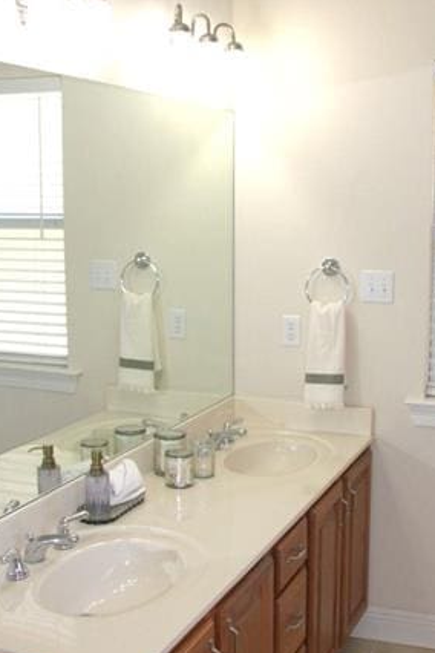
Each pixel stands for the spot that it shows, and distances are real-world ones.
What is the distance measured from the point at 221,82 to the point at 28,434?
1580mm

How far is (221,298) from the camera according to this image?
3.40 meters

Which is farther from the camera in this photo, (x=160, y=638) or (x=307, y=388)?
(x=307, y=388)

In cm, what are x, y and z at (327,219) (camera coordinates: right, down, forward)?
(39, -38, 331)

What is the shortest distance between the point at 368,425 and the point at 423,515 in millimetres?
386

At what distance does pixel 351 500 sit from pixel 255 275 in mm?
908

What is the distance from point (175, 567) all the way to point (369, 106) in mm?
1777

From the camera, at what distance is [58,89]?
94.2 inches

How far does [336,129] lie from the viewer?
3262 mm

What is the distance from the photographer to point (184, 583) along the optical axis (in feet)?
6.81

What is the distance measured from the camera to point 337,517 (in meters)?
2.92

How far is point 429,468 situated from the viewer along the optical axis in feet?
10.8

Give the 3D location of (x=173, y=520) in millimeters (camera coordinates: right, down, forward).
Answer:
(-113, 510, 2460)

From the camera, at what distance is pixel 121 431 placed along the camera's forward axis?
2.74 m

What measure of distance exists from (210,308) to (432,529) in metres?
1.13

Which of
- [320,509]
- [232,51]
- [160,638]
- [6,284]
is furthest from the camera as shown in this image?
[232,51]

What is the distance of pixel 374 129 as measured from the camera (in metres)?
3.21

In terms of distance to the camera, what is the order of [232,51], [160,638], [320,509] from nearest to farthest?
[160,638] → [320,509] → [232,51]

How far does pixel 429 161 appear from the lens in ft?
10.4

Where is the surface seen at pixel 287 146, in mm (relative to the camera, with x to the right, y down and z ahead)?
(252, -647, 3338)

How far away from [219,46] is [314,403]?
4.16 feet

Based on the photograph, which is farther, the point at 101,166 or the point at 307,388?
the point at 307,388
